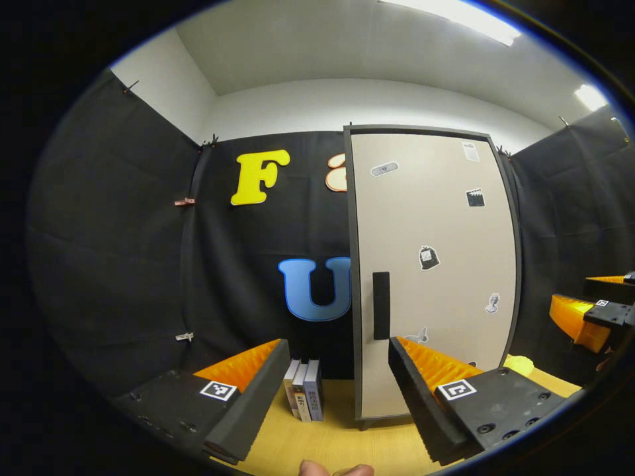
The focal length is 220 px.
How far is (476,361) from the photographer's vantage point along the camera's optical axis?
305 mm

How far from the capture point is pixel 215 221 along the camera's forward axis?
0.924 meters

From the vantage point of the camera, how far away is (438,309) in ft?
1.151

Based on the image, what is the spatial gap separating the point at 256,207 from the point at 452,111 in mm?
1439

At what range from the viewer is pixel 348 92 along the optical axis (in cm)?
103.9

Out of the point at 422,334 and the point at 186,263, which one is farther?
the point at 186,263

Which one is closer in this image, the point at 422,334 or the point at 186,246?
the point at 422,334

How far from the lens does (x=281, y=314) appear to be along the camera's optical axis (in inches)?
33.24

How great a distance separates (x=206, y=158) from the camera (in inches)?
39.06

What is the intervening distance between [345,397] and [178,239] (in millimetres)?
1077

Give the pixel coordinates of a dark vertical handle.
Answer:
(381,305)

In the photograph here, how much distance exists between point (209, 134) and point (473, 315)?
1.557 meters

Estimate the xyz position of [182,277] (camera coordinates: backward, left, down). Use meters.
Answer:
(-0.848, 0.652, 0.211)

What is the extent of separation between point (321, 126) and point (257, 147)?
37.0 centimetres

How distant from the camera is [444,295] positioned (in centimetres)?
35.3

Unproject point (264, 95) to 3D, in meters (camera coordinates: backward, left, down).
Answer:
(-1.088, 0.384, -1.082)

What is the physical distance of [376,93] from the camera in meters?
1.025

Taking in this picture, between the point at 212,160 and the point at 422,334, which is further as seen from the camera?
the point at 212,160
